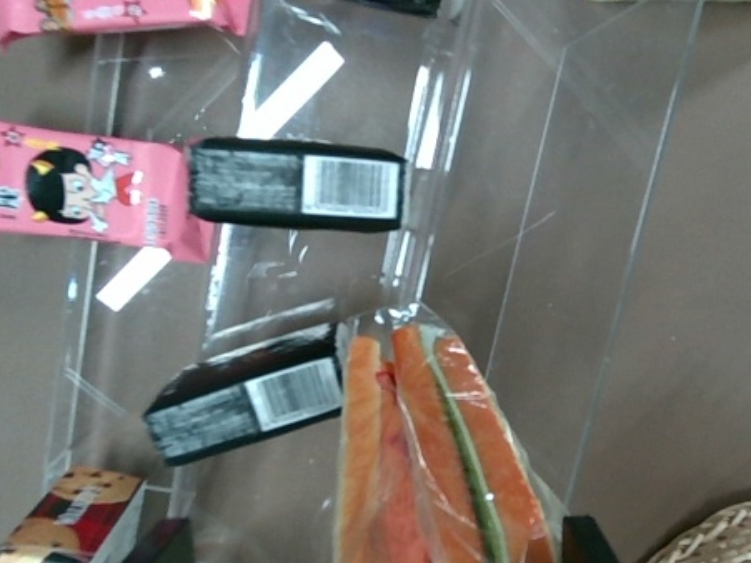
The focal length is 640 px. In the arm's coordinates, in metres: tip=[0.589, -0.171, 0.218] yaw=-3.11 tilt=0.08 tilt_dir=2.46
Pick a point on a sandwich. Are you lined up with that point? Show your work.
Sandwich: pixel (443, 520)
Going straight down, the gripper lands at: (383, 524)
Gap right in the image ≈ 0.014 m
Gap up in the image ≈ 0.004 m
Image right, in the arm's axes = (cos(yaw), sin(yaw)) = (cos(-3.11), sin(-3.11)) = (-1.000, -0.032)
Image up, in the arm's axes = (-sin(yaw), cos(yaw)) = (0.032, -1.000)
Move = gap right × image right + gap up × image up = 0.014 × (-1.000, -0.032) + 0.004 × (0.032, -1.000) = (-0.014, -0.004) m
Goal = tip + move = (0.589, -0.171) + (-0.014, -0.004) = (0.575, -0.175) m
Length of the move = √((-0.014)² + (-0.004)²) = 0.015 m
Lined up (within 0.02 m)? 0.015 < 0.02, so yes
